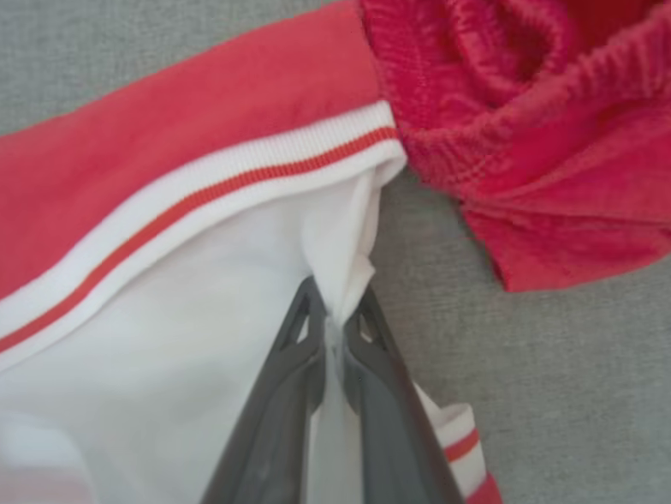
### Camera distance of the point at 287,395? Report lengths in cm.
It's 6.9 centimetres away.

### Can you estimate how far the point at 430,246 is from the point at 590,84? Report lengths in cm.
6.1 centimetres

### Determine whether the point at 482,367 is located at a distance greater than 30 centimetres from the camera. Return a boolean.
False

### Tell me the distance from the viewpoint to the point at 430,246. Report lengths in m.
The depth is 0.123 metres.

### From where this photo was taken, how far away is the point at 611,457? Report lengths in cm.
It's 12.1 centimetres away.

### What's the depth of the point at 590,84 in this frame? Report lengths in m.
Roughly 0.071 metres from the viewpoint.

